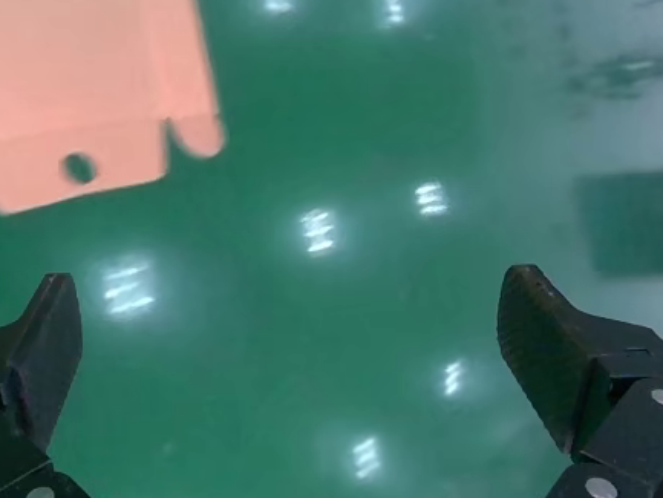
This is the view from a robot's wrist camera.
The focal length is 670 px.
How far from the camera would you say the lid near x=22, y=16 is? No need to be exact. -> about 41 centimeters
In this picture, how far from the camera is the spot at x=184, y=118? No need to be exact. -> about 51 centimeters
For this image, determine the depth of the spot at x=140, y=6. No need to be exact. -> about 48 centimeters
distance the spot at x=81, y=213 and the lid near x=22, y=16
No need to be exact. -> about 14 centimeters
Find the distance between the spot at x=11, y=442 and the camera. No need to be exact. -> about 9 centimeters
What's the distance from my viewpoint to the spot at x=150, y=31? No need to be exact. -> about 48 centimeters
